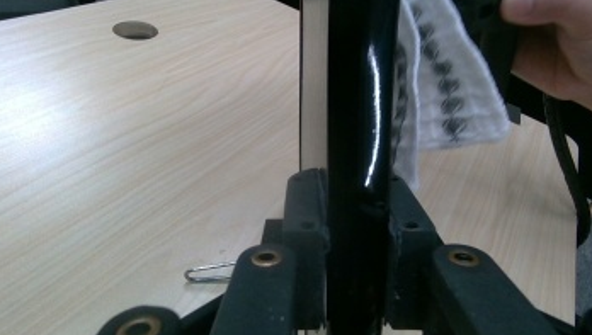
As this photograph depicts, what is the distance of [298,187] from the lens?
9.6 cm

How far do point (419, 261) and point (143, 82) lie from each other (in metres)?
0.362

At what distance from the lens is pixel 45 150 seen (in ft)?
0.936

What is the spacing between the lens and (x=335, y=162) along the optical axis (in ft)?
0.251

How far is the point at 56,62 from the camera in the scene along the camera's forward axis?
1.215 feet

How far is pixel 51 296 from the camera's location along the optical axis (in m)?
0.208

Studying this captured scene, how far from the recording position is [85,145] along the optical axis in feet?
0.975

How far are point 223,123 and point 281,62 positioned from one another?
5.95 inches

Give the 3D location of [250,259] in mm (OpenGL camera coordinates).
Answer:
(-9, -18, -71)

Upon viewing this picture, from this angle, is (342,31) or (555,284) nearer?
(342,31)

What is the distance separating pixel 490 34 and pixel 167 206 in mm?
241

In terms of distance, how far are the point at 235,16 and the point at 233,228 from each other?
377 mm

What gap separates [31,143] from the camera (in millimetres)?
288

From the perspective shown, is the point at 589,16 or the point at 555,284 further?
the point at 555,284

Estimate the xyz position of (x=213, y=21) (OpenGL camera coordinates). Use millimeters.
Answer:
(-112, 198, -509)

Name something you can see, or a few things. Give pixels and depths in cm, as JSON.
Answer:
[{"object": "tray", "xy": [354, 143], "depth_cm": 7.5}, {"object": "small clip", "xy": [208, 272], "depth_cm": 23.7}]

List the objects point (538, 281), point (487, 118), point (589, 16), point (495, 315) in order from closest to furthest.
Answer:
1. point (495, 315)
2. point (487, 118)
3. point (589, 16)
4. point (538, 281)

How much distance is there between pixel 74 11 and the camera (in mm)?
451
